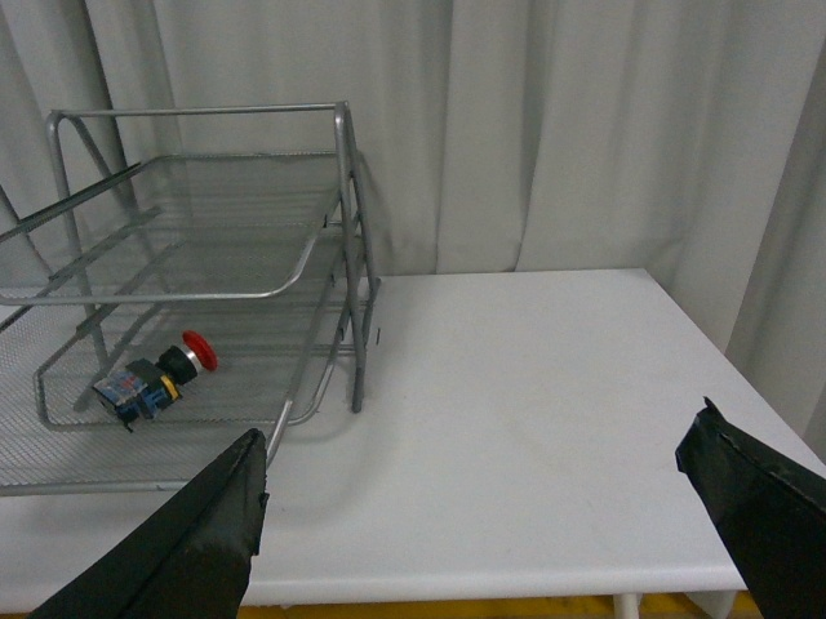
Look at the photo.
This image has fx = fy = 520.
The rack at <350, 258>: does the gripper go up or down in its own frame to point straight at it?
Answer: Down
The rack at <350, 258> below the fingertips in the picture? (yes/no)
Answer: No
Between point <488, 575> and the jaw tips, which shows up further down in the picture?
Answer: Point <488, 575>
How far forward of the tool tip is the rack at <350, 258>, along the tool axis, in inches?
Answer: 15.1 in
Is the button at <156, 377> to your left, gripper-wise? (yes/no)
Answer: Yes
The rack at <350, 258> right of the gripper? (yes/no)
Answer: No
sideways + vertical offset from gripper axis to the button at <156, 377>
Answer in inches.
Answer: Left 8.2 in, then down 6.8 in
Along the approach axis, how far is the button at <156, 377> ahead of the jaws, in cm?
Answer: 24.5 cm
